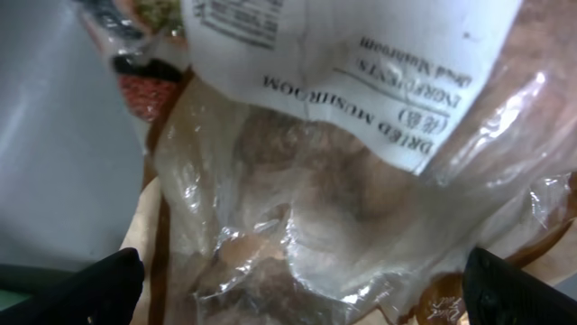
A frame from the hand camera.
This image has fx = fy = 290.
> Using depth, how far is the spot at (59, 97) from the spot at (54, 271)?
My estimate is 0.083 m.
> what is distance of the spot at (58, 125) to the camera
The depth is 0.099 m.
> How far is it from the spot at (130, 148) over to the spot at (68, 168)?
roughly 0.028 m
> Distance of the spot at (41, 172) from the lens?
Close to 0.108 m.
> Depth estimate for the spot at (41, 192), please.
The spot at (41, 192) sits about 0.113 m away.
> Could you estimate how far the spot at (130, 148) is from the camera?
The depth is 0.100 m.
